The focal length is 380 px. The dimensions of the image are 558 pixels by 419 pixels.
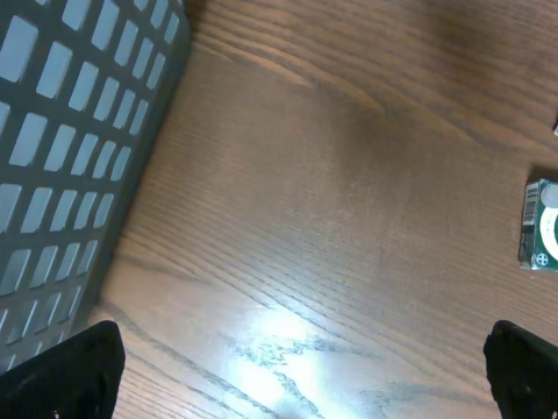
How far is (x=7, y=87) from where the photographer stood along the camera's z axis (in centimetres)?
16.4

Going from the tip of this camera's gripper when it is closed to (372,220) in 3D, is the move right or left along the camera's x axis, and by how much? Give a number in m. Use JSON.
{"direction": "right", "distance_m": 0.070}

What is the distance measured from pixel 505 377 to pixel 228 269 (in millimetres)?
248

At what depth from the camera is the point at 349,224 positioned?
0.298 m

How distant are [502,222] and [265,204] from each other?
0.184 metres

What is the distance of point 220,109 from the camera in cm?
32.2

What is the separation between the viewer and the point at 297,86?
1.021 feet

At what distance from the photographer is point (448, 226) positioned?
284mm

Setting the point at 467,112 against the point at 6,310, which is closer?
the point at 6,310

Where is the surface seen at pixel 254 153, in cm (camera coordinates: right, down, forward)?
(-2.0, -4.7, 31.5)

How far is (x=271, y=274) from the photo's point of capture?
1.007 feet

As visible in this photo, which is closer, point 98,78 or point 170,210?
point 98,78

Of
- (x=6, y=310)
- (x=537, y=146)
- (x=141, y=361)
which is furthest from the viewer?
(x=141, y=361)

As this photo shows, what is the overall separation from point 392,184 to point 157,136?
0.659 ft

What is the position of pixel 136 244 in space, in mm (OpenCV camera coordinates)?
(-121, 30, 329)

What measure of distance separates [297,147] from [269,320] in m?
0.142

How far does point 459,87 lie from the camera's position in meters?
0.287

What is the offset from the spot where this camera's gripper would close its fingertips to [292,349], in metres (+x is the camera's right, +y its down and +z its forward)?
(0.007, 0.078, 0.205)

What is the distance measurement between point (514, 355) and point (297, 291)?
0.227 metres

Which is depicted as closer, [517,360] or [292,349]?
[517,360]

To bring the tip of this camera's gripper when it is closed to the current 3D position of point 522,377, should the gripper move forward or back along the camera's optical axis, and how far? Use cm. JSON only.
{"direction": "back", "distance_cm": 1.7}

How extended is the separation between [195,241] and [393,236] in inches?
6.35

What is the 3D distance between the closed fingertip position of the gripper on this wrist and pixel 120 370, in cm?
4.5

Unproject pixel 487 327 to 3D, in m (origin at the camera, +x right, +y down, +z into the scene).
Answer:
(0.158, 0.089, 0.275)

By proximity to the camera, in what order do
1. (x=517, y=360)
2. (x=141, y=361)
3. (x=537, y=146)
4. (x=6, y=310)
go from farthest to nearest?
1. (x=141, y=361)
2. (x=537, y=146)
3. (x=6, y=310)
4. (x=517, y=360)

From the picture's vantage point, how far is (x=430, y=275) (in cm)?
28.4

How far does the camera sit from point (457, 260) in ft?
0.922
